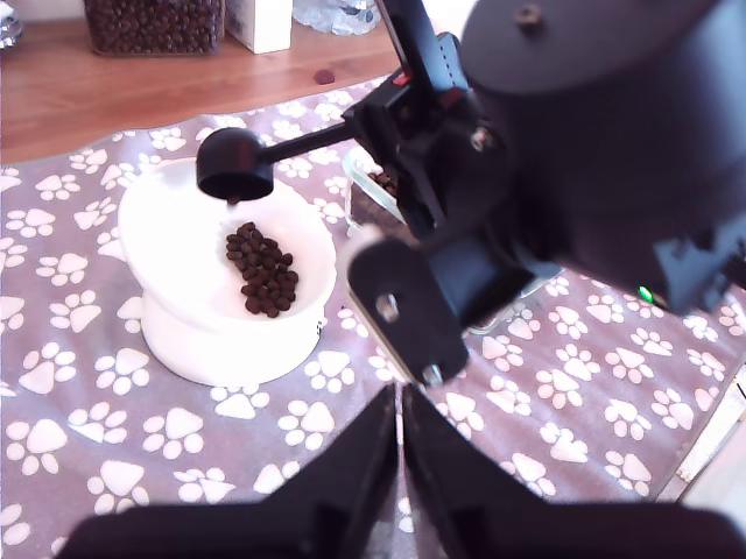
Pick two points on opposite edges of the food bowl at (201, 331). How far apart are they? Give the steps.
Actual size ≈ 11.2 cm
Edges: (123, 251), (323, 305)
Size in the image = √((323 − 123)² + (305 − 251)²) = 207 px
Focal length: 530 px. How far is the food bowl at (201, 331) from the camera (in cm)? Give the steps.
Distance = focal length × actual size ÷ size in the image = 530 × 11.2 ÷ 207 = 28.7 cm
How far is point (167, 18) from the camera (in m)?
0.57
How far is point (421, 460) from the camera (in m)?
0.10
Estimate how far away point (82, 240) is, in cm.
38.8
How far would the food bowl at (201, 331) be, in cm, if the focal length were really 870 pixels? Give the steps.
Distance = focal length × actual size ÷ size in the image = 870 × 11.2 ÷ 207 = 47.1 cm
